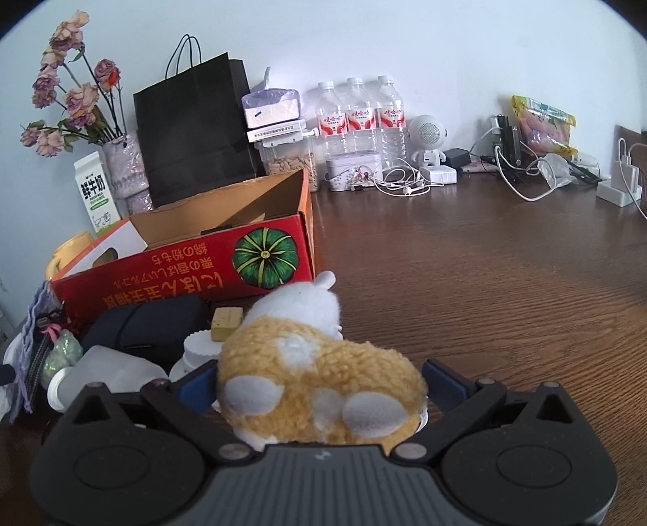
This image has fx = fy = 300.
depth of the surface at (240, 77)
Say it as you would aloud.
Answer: Forty-nine centimetres
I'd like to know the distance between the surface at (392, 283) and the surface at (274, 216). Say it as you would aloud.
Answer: Twenty-seven centimetres
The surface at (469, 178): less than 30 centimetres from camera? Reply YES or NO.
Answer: NO
